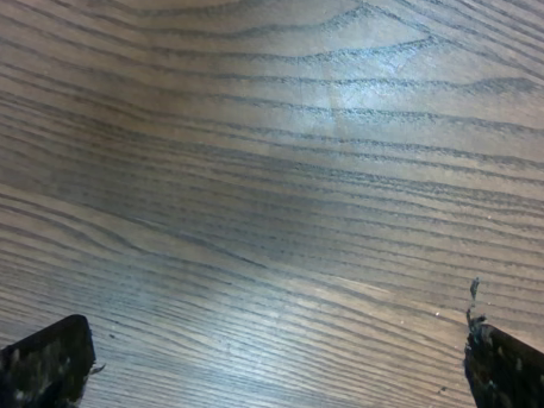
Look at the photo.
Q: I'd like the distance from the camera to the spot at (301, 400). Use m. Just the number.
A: 0.219
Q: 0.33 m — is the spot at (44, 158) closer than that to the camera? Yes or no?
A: yes
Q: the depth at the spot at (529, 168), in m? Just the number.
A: 0.183
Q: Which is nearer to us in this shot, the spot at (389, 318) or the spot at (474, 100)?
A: spot at (474, 100)
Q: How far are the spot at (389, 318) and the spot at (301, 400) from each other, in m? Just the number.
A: 0.070
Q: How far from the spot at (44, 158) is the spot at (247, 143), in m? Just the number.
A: 0.089
